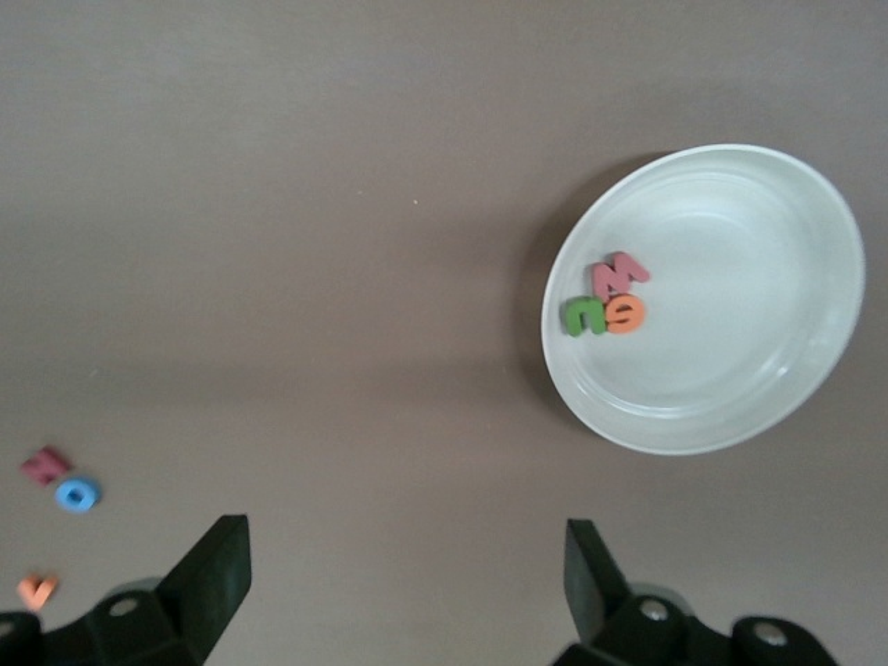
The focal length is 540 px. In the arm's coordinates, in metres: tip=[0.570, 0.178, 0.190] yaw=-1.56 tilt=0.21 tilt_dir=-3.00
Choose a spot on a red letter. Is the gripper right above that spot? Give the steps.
Red letter: pixel (45, 464)
Going straight down, the gripper lands at: (418, 329)
Gap right in the picture ≈ -0.260 m
Gap up in the picture ≈ -0.089 m
Picture right, in the arm's axes = (cos(yaw), sin(yaw)) = (cos(-1.56), sin(-1.56)) = (0.011, -1.000)
Picture up, in the arm's axes = (-sin(yaw), cos(yaw)) = (1.000, 0.011)
Move = gap right · picture right + gap up · picture up = -0.260 · (0.011, -1.000) + (-0.089) · (1.000, 0.011) = (-0.092, 0.259) m
Target = tip + move = (0.570, 0.178) + (-0.092, 0.259) = (0.478, 0.437) m
Length of the move = √((-0.092)² + 0.259²) = 0.275 m
Lined up (within 0.02 m)? 0.275 ≥ 0.02, so no
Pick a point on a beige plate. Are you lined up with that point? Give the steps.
Beige plate: pixel (749, 403)
Going straight down, the gripper lands at: (418, 329)
Gap right in the picture ≈ 0.225 m
Gap up in the picture ≈ -0.055 m
Picture right, in the arm's axes = (cos(yaw), sin(yaw)) = (cos(-1.56), sin(-1.56)) = (0.011, -1.000)
Picture up, in the arm's axes = (-sin(yaw), cos(yaw)) = (1.000, 0.011)
Move = gap right · picture right + gap up · picture up = 0.225 · (0.011, -1.000) + (-0.055) · (1.000, 0.011) = (-0.053, -0.226) m
Target = tip + move = (0.570, 0.178) + (-0.053, -0.226) = (0.517, -0.048) m
Length of the move = √((-0.053)² + (-0.226)²) = 0.232 m
Lined up (within 0.02 m)? 0.232 ≥ 0.02, so no
